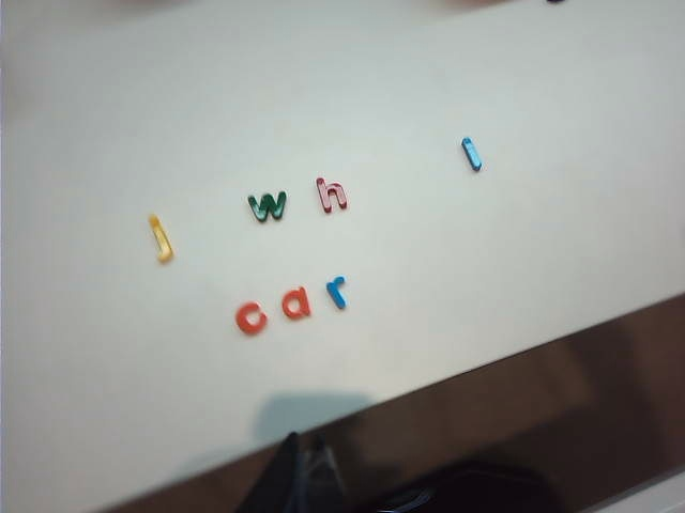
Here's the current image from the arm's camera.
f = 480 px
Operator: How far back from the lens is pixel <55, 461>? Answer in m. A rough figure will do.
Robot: around 0.36 m
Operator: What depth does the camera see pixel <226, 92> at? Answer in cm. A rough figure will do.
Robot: around 47 cm
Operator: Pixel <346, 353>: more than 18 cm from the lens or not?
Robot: yes
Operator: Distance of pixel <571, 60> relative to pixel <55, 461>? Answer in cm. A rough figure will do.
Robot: around 56 cm
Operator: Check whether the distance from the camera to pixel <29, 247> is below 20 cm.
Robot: no
